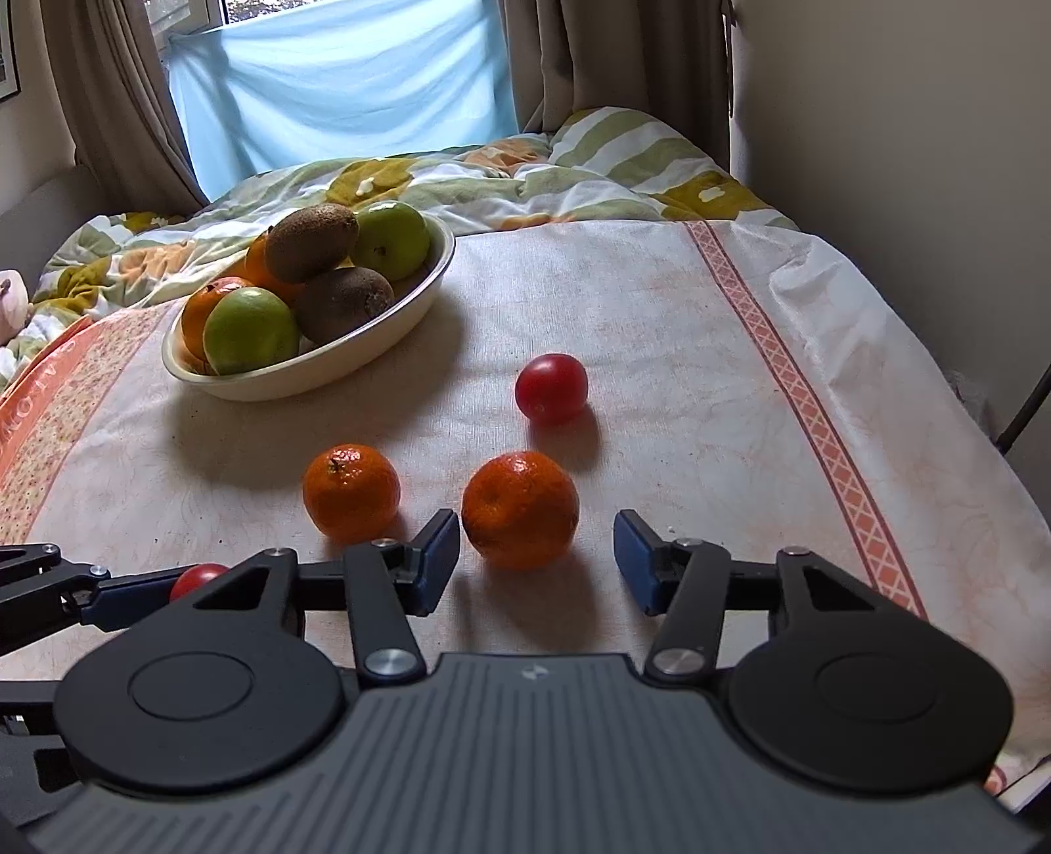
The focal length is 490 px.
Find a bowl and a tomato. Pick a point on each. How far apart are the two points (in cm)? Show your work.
Bowl: pixel (319, 366), depth ≈ 21.8 cm
Tomato: pixel (552, 383), depth ≈ 20.0 cm
Gap across the image ≈ 11.0 cm
Depth gap = 21.8 - 20.0 = 1.8 cm
Total distance = √(gap across the image² + depth gap²) = √(11.0² + 1.8²) = 11.1 cm
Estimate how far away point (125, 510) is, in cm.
19.4
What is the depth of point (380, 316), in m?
0.226
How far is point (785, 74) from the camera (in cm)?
82.9
